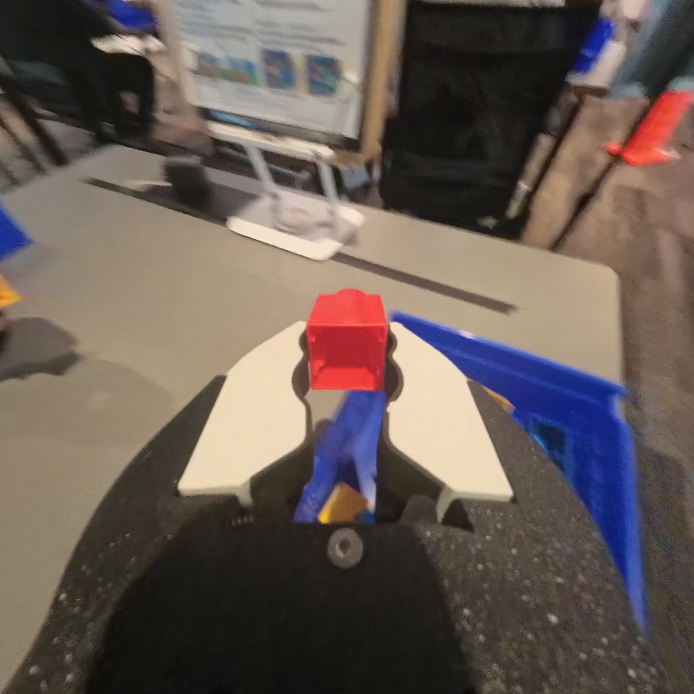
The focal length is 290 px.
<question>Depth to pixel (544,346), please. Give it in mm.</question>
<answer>approx. 397 mm</answer>
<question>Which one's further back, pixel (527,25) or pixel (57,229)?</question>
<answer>pixel (527,25)</answer>
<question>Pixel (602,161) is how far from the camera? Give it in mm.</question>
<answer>approx. 2224 mm</answer>
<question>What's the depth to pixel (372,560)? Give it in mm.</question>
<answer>approx. 48 mm</answer>
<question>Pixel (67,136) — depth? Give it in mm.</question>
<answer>approx. 2765 mm</answer>
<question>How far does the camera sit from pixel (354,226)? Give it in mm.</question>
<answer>approx. 558 mm</answer>
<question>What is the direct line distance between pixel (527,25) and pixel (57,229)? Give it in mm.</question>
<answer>approx. 1140 mm</answer>
